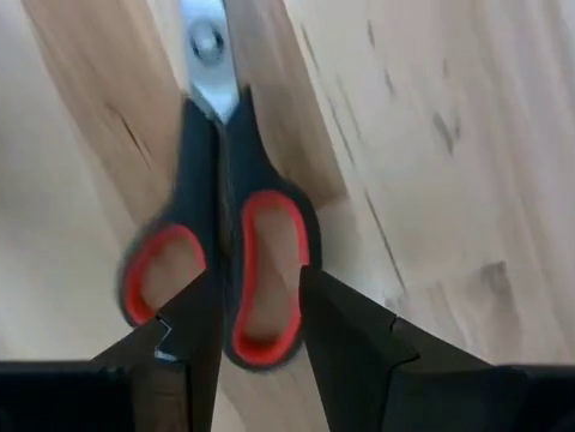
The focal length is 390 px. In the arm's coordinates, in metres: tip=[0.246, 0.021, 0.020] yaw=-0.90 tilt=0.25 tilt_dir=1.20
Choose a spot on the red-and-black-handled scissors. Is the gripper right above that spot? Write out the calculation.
Red-and-black-handled scissors: at (231, 259)
Where the gripper would land: (273, 259)
Gap right in the picture ≈ -0.015 m
Gap up in the picture ≈ 0.000 m
Picture right, in the arm's axes = (cos(yaw), sin(yaw)) = (cos(-0.90), sin(-0.90)) = (0.622, -0.783)
Picture up, in the arm's axes = (-sin(yaw), cos(yaw)) = (0.783, 0.622)
Move = gap right * picture right + gap up * picture up = -0.015 * (0.622, -0.783) + 0.000 * (0.783, 0.622) = (-0.009, 0.012) m
New position = tip + move = (0.246, 0.021) + (-0.009, 0.012) = (0.237, 0.033) m
Length of the move = sqrt((-0.009)^2 + 0.012^2) = 0.015 m
Lined up (within 0.02 m)? 0.015 < 0.02, so yes
